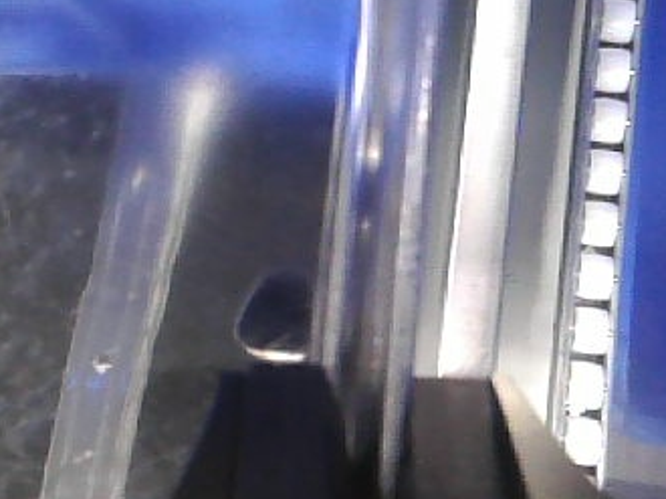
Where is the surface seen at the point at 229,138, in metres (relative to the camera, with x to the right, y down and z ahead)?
(-0.023, -0.025, 0.221)

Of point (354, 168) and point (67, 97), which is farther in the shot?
point (67, 97)

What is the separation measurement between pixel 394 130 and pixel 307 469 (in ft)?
0.14

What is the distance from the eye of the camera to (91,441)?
0.23 metres

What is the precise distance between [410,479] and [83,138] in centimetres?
15.0

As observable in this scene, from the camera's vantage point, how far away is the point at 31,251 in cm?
22.8

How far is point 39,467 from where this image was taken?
0.735 feet

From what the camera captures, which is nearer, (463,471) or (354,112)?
(463,471)

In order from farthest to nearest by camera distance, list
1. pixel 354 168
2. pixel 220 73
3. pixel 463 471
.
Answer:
pixel 220 73 > pixel 354 168 > pixel 463 471

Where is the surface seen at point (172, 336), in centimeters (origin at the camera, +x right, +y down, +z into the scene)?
(-3.7, 2.0, 23.3)

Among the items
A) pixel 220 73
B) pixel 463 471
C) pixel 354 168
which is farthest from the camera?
pixel 220 73

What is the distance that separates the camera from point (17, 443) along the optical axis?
22.4 centimetres

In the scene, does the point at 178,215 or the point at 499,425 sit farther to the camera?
the point at 178,215

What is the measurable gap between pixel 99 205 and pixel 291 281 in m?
0.05

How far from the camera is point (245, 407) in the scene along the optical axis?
4.19 inches

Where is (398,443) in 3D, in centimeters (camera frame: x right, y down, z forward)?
(0.7, 1.9, 10.2)

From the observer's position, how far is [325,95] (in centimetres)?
21.8

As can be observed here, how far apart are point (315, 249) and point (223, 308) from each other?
26 mm

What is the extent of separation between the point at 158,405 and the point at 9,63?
84 millimetres

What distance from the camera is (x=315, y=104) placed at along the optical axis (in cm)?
21.9

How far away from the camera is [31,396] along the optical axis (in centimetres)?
22.5

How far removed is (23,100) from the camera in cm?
22.4

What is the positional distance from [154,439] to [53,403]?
2.5 centimetres
